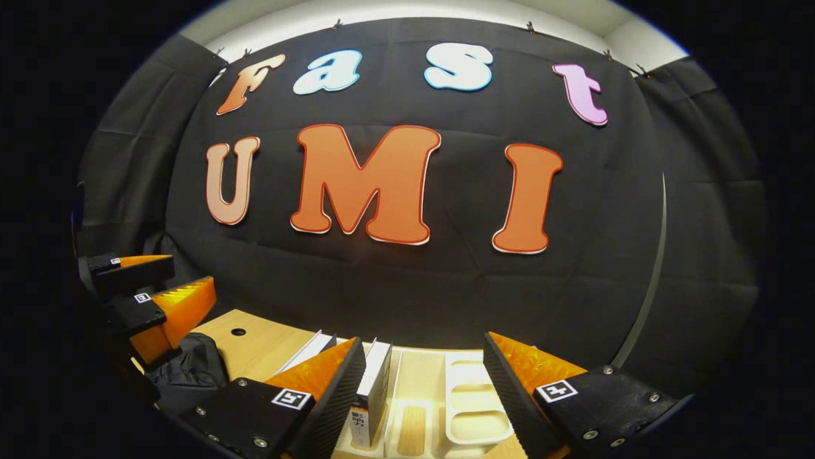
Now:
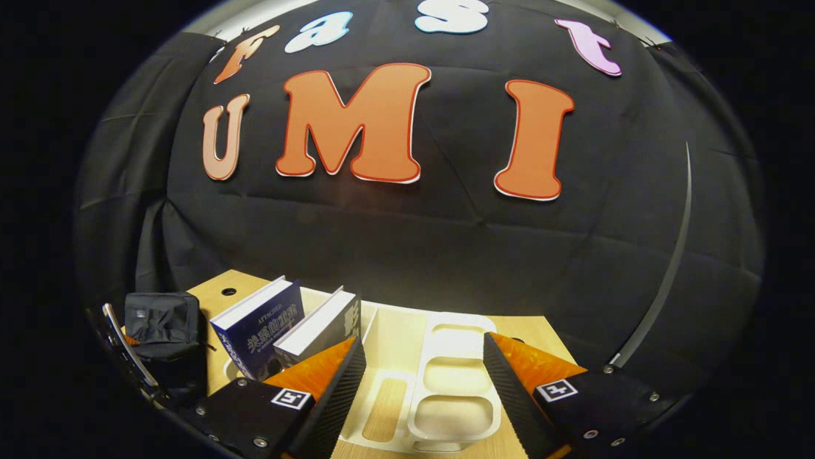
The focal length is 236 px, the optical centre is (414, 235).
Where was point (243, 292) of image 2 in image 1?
[254, 333]
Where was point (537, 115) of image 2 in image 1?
[531, 179]
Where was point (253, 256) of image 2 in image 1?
[263, 301]
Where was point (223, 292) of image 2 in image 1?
[232, 332]
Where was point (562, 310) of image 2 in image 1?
[551, 342]
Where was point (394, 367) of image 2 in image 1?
[413, 397]
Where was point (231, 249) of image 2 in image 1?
[234, 290]
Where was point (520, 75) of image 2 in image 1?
[518, 138]
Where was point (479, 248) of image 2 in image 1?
[478, 295]
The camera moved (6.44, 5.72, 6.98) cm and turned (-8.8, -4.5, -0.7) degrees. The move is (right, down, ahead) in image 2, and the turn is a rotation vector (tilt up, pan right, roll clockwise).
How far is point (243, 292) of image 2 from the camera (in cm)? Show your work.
Same point in image 1: (254, 333)
Lens distortion: too large to triangulate
Estimated depth ≈ 58.1 cm
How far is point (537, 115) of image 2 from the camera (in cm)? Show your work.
Same point in image 1: (531, 179)
Lens distortion: too large to triangulate
Estimated depth ≈ 38.3 cm
